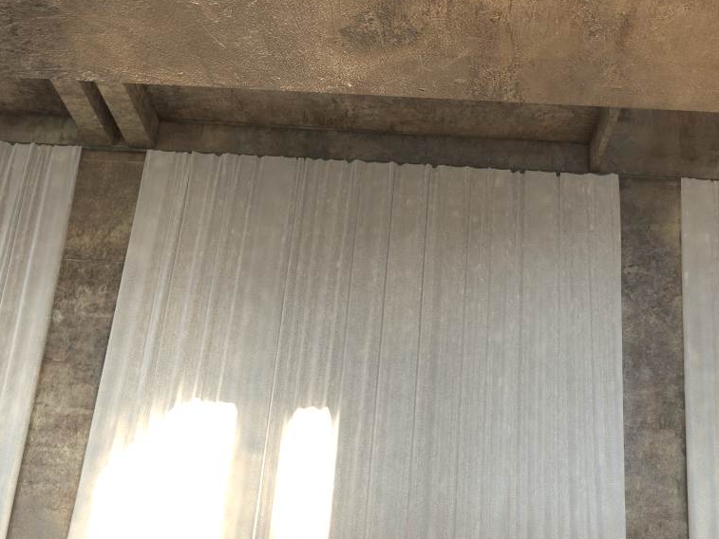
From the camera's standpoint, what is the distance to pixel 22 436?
12114mm

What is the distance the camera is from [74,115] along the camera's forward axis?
13.8m

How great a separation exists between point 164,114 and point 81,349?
4.24m

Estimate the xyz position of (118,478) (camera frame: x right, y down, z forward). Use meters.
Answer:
(-3.47, 2.99, 11.80)

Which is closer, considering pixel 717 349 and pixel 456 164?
pixel 717 349

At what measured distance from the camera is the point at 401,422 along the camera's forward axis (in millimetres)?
11906

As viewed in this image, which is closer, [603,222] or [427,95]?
[427,95]

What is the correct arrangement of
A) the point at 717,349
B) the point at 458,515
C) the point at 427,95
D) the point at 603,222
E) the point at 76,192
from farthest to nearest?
the point at 76,192, the point at 603,222, the point at 717,349, the point at 458,515, the point at 427,95

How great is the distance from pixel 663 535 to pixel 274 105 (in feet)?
29.2

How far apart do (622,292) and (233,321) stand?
600cm

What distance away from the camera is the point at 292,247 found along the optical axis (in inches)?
521

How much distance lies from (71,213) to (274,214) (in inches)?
131

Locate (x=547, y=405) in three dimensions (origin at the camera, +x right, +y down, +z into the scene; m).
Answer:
(2.74, 1.97, 11.92)

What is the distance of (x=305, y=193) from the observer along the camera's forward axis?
1376 centimetres

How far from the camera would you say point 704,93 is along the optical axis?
14.7ft

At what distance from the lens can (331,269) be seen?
13.1m

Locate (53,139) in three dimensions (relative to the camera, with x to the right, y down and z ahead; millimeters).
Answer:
(-5112, -2126, 14611)

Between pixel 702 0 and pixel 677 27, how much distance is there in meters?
0.18

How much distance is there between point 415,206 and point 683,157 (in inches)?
177

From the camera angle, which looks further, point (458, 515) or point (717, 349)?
point (717, 349)

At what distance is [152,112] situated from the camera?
14333mm

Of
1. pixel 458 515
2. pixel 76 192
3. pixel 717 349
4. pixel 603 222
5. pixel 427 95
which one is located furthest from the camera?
pixel 76 192

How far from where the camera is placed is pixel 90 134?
14232 millimetres
